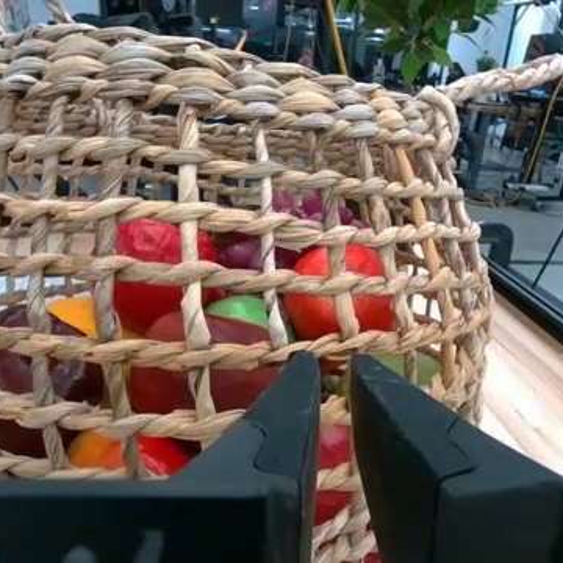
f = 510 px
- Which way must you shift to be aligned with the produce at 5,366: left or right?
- left
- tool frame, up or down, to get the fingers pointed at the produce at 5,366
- down
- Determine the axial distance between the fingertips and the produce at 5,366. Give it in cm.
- 3.7cm
